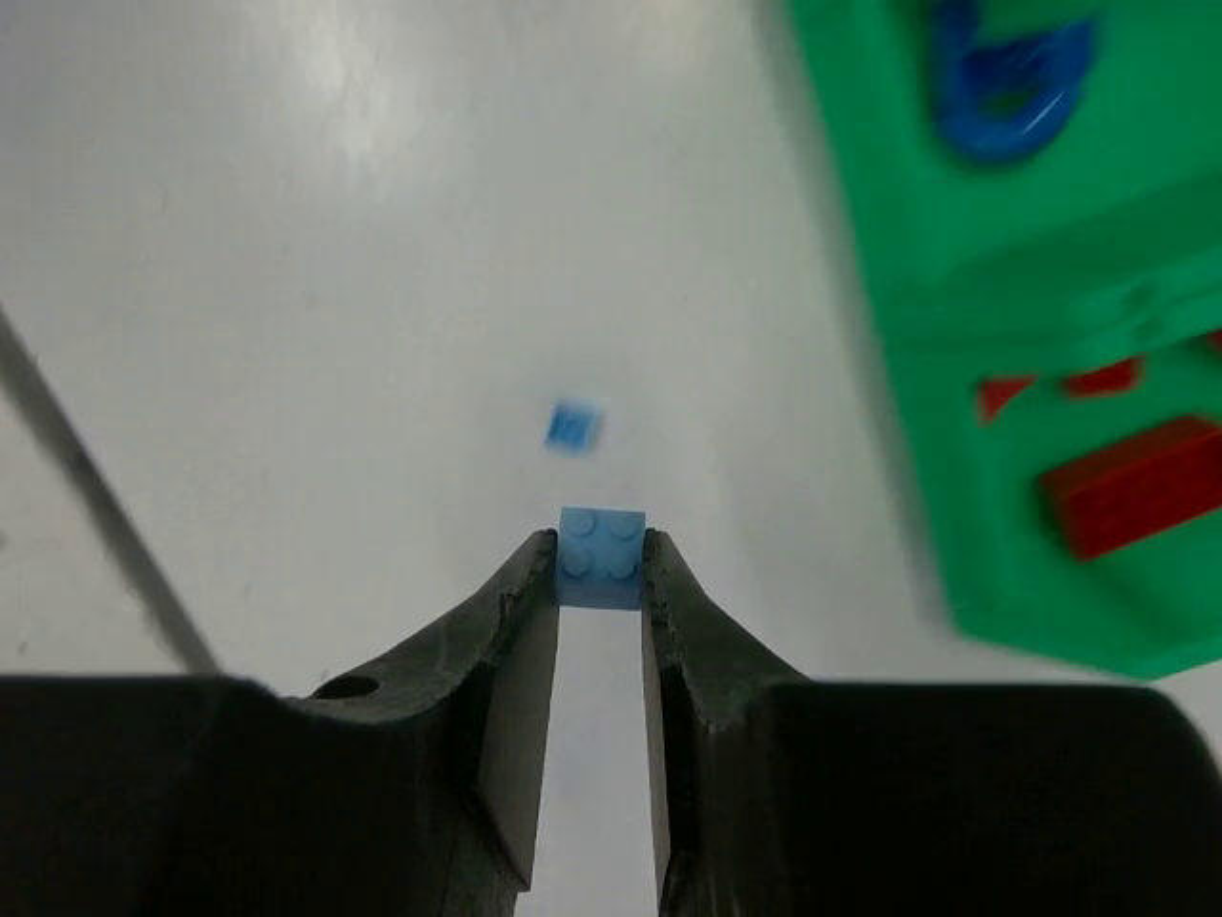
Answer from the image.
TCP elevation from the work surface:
5.9 inches
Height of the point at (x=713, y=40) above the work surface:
0.0 inches
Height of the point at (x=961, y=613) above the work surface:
1.6 inches
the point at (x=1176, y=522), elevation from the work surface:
1.0 inches
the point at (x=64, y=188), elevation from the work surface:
0.0 inches
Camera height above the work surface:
11.3 inches
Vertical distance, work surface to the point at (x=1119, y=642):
2.5 inches
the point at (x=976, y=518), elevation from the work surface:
1.9 inches
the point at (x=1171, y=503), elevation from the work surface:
1.0 inches
